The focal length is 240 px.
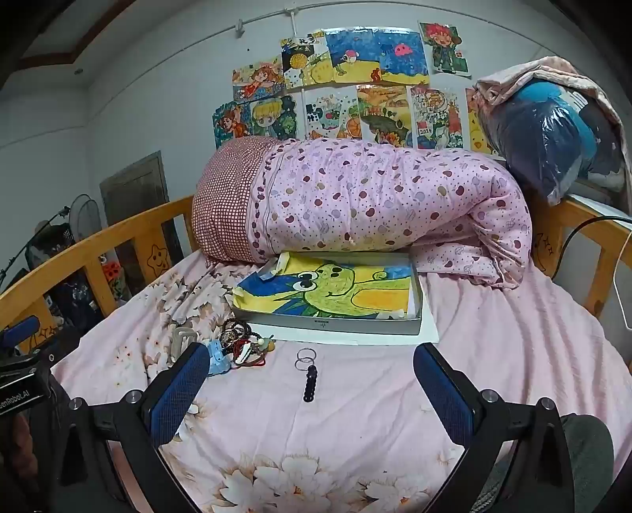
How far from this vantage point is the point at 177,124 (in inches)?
44.99

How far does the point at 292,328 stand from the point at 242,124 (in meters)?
1.190

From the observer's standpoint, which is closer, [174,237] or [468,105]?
[468,105]

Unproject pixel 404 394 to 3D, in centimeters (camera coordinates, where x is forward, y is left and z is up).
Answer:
(26.5, -11.7, -15.1)

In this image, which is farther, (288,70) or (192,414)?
(288,70)

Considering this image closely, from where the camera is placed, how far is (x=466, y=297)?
40.3 centimetres

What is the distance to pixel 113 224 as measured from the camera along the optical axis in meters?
1.576

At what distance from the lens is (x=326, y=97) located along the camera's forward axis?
968 millimetres

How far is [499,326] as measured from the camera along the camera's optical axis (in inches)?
12.18

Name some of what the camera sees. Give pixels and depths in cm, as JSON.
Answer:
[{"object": "rolled pink dotted quilt", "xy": [395, 201], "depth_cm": 45.0}, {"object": "shallow box", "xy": [332, 326], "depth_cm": 39.4}, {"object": "bed", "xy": [494, 336], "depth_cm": 29.7}]

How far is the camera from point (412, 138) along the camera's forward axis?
0.991 meters

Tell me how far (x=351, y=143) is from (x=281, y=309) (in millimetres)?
495

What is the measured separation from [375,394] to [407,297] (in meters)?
0.232

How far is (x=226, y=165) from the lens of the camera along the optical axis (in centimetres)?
66.1

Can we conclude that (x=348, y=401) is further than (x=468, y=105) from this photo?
No

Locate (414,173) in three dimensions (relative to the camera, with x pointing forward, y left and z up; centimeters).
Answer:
(45.1, -21.7, 21.8)

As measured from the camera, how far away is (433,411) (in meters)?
0.229

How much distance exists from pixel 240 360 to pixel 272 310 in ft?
0.485
